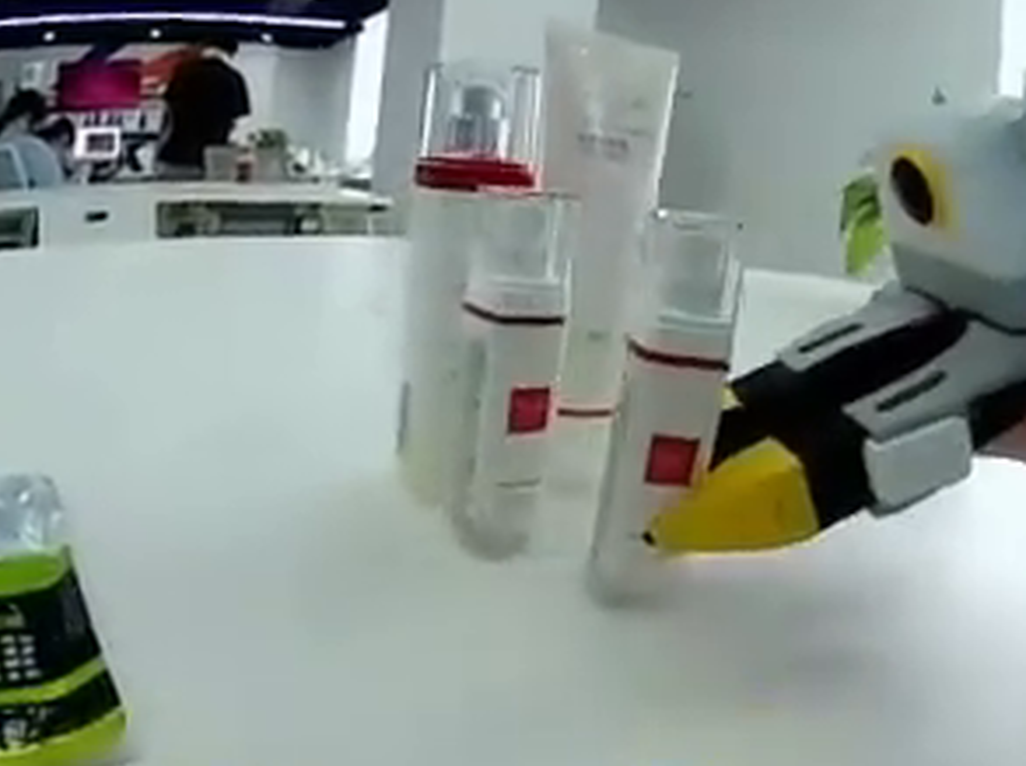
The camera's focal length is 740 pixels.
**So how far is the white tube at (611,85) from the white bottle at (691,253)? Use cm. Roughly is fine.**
~12 cm.

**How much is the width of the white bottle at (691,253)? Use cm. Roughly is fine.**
~3 cm.

